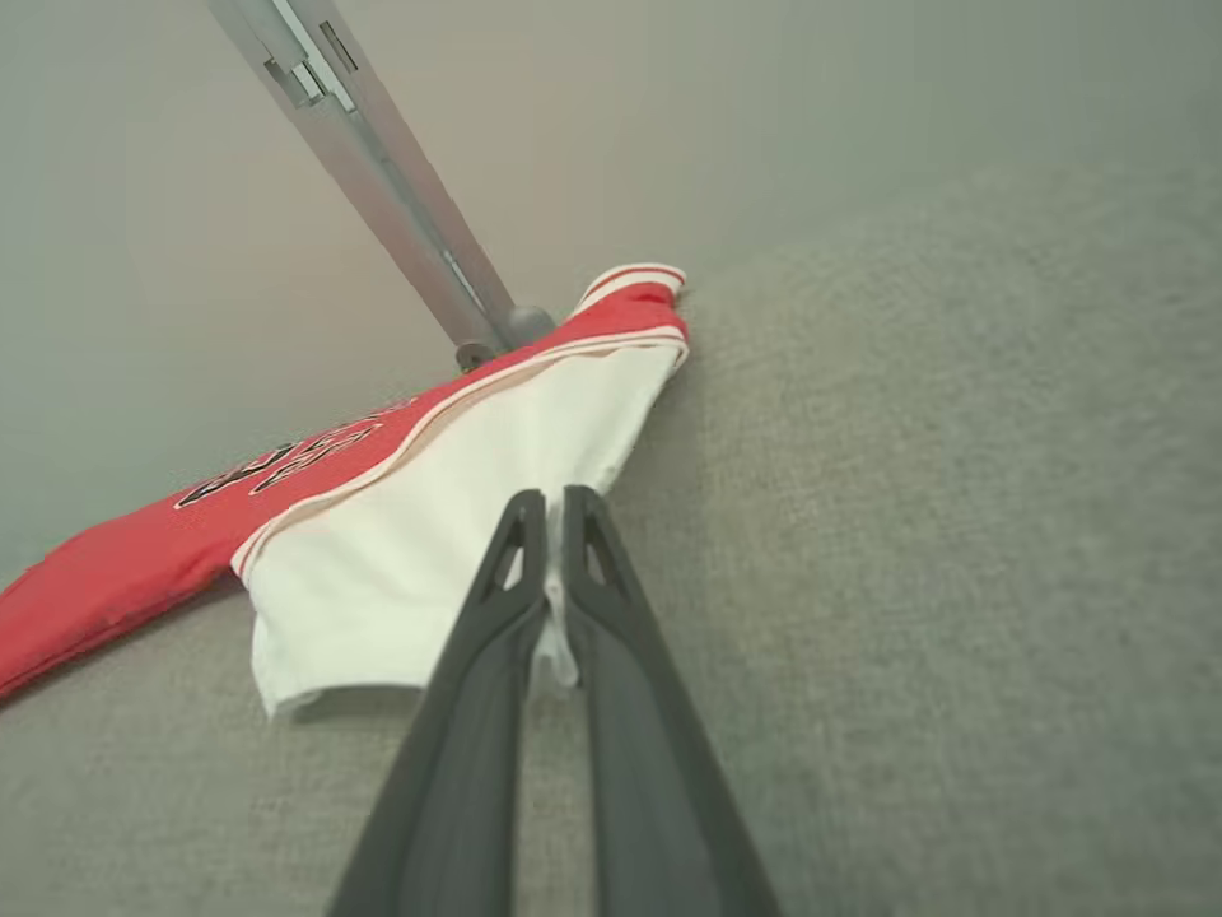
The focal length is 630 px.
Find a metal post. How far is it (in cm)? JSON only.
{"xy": [381, 166], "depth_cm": 47.8}
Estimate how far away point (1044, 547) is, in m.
0.11
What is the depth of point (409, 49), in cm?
42.7
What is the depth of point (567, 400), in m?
0.16
